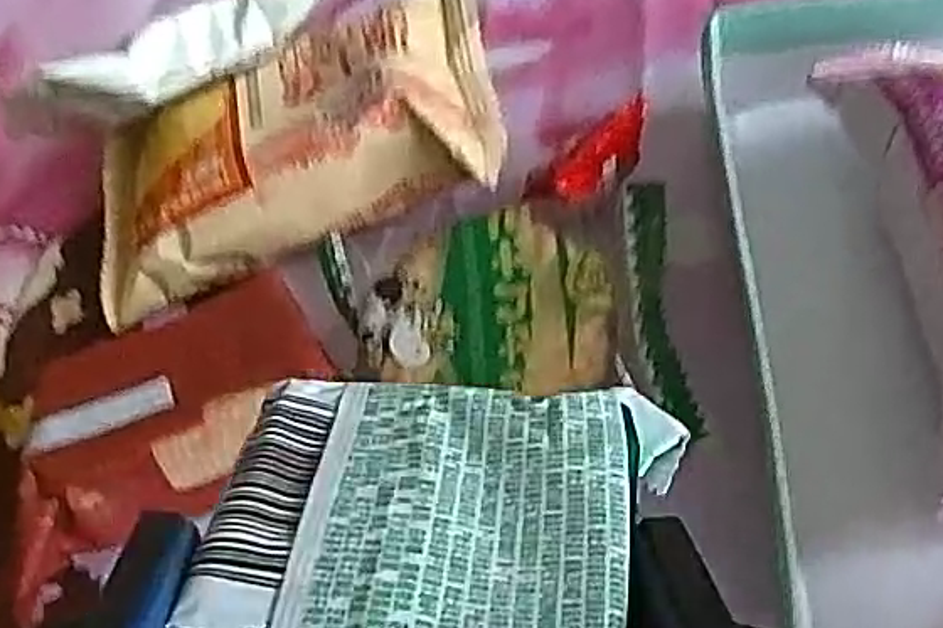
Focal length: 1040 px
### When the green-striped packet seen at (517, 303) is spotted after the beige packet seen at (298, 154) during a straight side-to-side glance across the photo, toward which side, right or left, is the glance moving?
Right.

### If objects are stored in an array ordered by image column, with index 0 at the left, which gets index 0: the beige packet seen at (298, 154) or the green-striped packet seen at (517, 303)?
The beige packet.

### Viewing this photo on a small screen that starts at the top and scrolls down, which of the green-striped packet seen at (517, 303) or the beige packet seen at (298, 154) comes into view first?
The beige packet.

